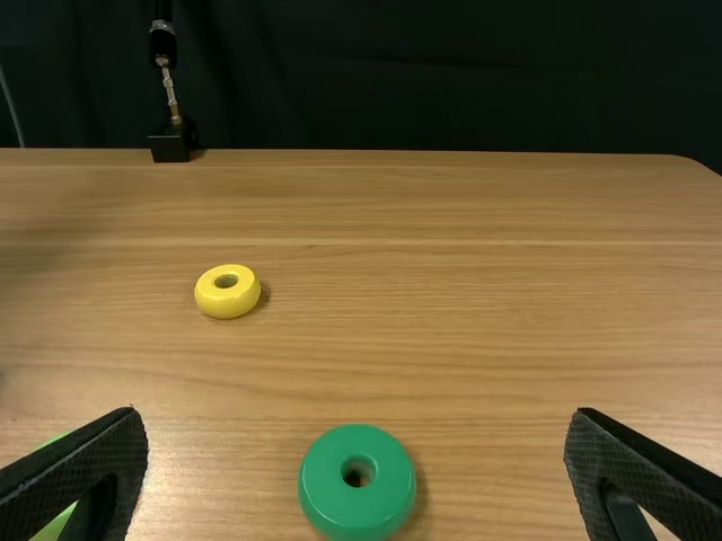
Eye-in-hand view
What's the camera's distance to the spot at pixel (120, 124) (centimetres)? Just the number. 70.0
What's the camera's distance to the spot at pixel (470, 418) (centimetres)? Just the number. 26.2
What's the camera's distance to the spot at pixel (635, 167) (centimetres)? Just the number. 56.7
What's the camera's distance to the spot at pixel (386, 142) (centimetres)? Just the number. 69.7
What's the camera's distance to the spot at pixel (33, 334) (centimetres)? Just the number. 31.4
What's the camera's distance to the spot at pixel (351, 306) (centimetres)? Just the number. 34.3
